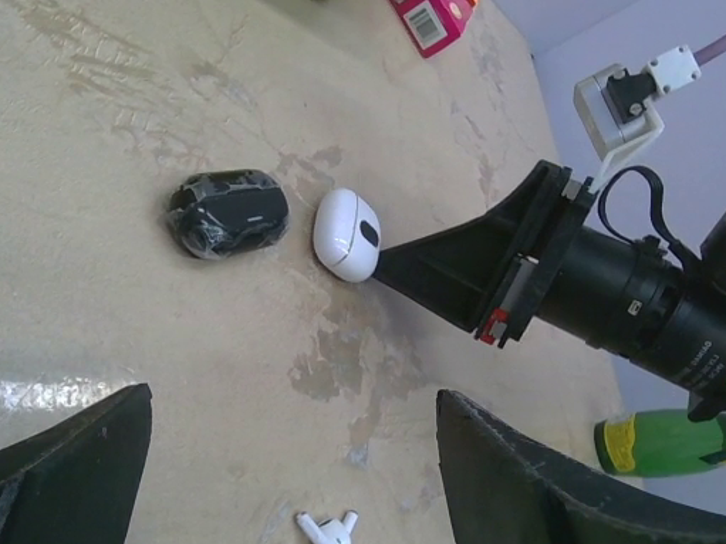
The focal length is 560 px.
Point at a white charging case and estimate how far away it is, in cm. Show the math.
Position in the image: (345, 232)
Edges: (342, 278), (352, 190)
Size in pixels = sqrt((352 - 342)**2 + (278 - 190)**2) = 89 px
Physical size ~ 5.2 cm
Distance from the camera = focal length * physical size / size in pixels = 560 * 5.2 / 89 = 32.7 cm
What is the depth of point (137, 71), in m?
0.26
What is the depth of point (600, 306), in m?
0.28
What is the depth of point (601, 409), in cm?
64.1
